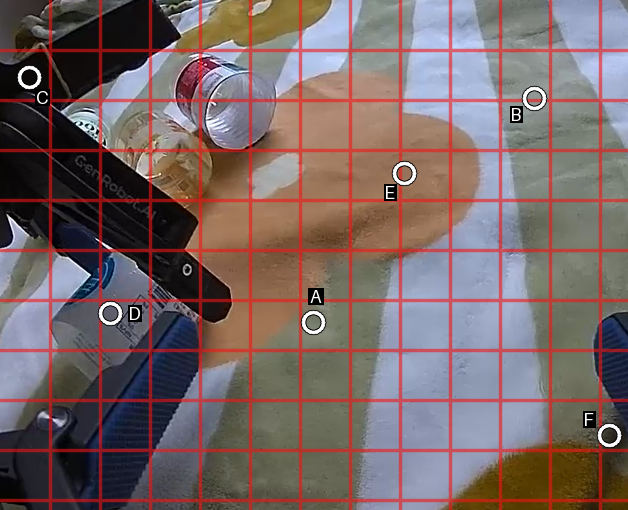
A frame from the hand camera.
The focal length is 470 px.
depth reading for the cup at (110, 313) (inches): 8.3
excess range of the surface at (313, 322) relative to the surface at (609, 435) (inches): 3.9
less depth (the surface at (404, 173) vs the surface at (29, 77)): surface at (29, 77)
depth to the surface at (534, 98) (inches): 11.5
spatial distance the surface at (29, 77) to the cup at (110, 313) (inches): 4.5
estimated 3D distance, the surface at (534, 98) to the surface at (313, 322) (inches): 8.6
